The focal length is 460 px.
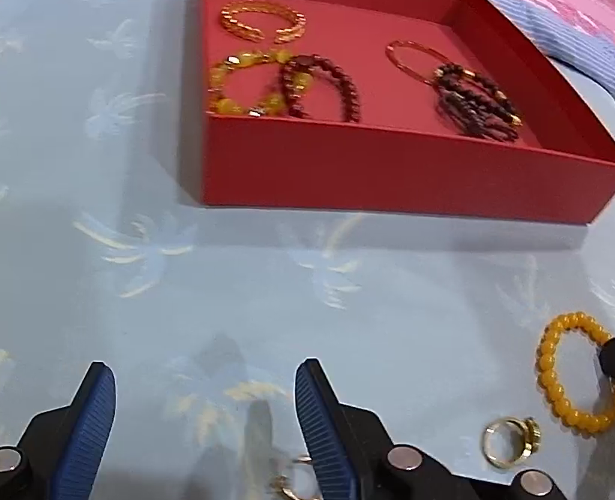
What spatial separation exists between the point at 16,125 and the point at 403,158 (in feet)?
0.627

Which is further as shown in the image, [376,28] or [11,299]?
[376,28]

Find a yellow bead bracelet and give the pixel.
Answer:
[549, 359]

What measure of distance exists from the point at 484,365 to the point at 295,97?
161 millimetres

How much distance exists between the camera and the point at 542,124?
29.0cm

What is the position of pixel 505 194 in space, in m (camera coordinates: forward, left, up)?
(0.216, -0.100, 0.027)

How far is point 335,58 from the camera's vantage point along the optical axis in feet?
0.965

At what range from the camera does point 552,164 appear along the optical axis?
0.661ft

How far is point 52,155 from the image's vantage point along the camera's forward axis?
7.55 inches

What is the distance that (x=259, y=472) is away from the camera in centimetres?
13.6

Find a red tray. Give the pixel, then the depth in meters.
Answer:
(390,172), 0.191 meters

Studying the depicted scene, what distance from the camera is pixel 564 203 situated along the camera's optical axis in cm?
23.0

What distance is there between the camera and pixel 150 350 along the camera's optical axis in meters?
0.151

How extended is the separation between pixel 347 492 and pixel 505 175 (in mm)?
172

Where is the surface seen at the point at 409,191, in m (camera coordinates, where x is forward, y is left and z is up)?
(0.203, -0.047, 0.026)

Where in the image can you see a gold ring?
(510, 438)

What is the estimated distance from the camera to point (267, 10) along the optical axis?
31.7cm

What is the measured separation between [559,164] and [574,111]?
93 mm

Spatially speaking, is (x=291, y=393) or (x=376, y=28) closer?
(x=291, y=393)

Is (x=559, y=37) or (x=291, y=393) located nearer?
(x=291, y=393)
